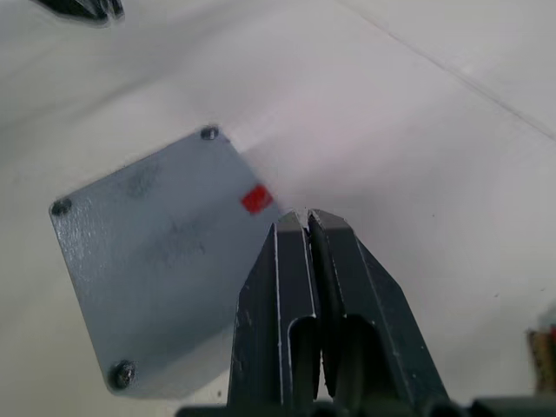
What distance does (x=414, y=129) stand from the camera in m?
0.21

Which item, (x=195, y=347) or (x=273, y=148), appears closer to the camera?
(x=195, y=347)

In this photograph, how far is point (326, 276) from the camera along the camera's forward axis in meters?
0.07

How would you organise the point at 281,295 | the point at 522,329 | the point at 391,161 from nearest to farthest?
1. the point at 281,295
2. the point at 522,329
3. the point at 391,161

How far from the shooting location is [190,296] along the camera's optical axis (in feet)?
0.34

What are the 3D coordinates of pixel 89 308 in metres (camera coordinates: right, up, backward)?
(-0.058, -0.031, -0.106)

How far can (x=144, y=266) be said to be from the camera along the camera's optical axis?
0.11 m

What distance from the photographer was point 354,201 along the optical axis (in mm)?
182

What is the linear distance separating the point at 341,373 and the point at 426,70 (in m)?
0.24

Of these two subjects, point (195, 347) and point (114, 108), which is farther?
point (114, 108)

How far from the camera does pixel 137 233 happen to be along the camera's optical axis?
115 mm

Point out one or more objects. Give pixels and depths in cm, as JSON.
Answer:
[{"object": "lid", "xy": [155, 251], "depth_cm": 11.1}]

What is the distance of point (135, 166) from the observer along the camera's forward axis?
14.0 centimetres

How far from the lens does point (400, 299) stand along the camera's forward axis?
64mm

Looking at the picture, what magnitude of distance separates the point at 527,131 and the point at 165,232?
0.706ft

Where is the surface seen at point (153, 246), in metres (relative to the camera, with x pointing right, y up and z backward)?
(-0.041, -0.013, -0.112)

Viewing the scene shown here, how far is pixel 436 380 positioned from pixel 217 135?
0.413 ft

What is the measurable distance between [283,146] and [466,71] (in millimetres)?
146
